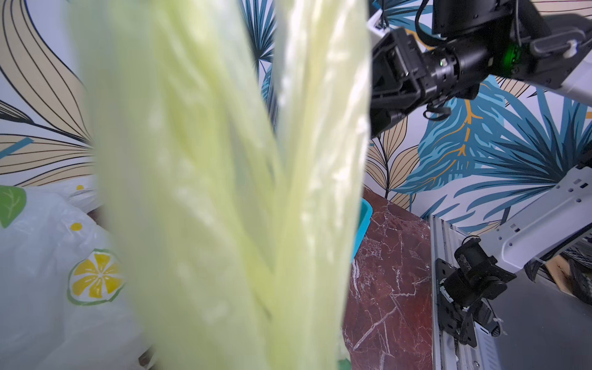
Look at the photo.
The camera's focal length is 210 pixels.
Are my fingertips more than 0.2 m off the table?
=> Yep.
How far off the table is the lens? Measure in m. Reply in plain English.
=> The camera is 0.40 m above the table.
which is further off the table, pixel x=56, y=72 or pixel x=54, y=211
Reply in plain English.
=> Of pixel x=56, y=72 and pixel x=54, y=211, pixel x=56, y=72 is higher.
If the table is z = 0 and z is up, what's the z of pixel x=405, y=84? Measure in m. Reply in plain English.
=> Pixel x=405, y=84 is 0.38 m above the table.
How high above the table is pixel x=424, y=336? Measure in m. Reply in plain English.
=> Measured up from the table, pixel x=424, y=336 is at 0.00 m.
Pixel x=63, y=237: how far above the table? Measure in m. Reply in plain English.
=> Measured up from the table, pixel x=63, y=237 is at 0.14 m.
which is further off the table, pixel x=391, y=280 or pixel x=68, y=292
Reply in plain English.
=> The one that's higher is pixel x=68, y=292.
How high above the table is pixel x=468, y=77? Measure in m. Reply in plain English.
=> Pixel x=468, y=77 is 0.40 m above the table.
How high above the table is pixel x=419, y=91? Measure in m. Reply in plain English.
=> Relative to the table, the height of pixel x=419, y=91 is 0.38 m.
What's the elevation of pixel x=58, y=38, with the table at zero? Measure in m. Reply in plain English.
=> Relative to the table, the height of pixel x=58, y=38 is 0.29 m.
